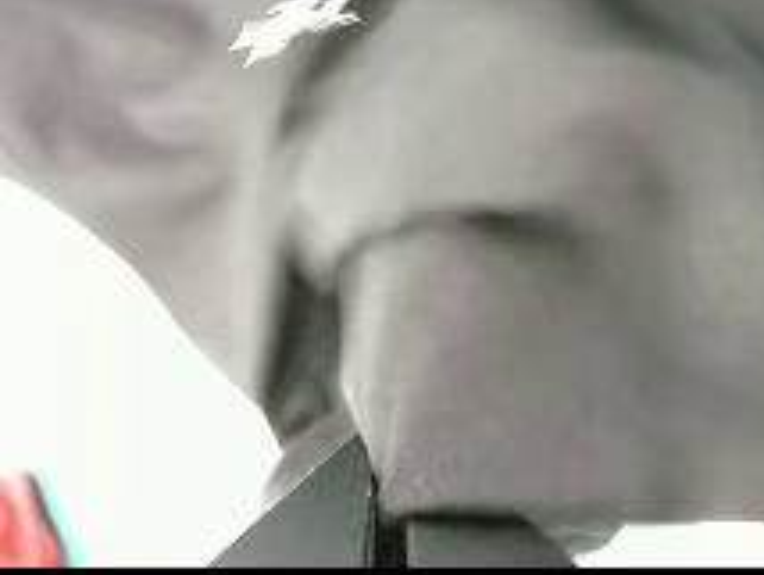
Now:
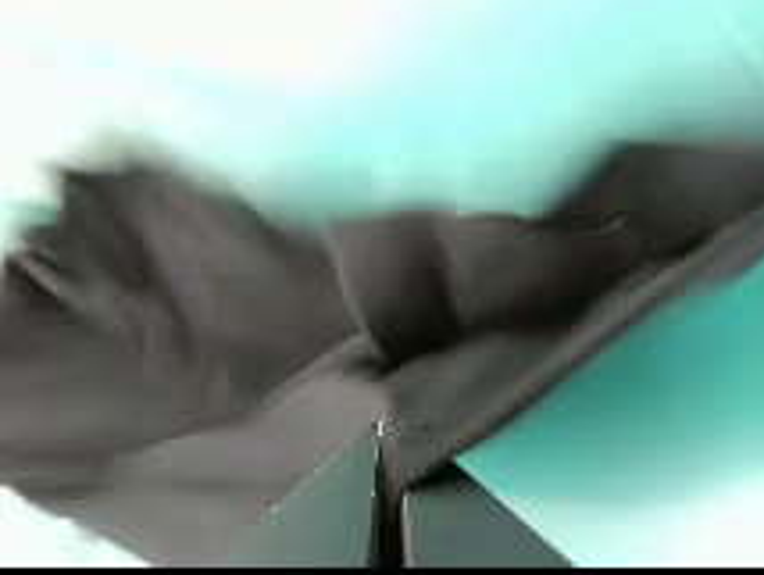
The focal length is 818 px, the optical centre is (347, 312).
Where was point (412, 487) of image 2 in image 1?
on the gripper
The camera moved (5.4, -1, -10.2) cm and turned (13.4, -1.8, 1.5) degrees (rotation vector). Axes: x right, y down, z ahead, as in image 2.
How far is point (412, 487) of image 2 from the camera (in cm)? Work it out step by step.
In image 1: it moves with the camera, so can't triangulate
Depth by eye ≈ 13.0 cm
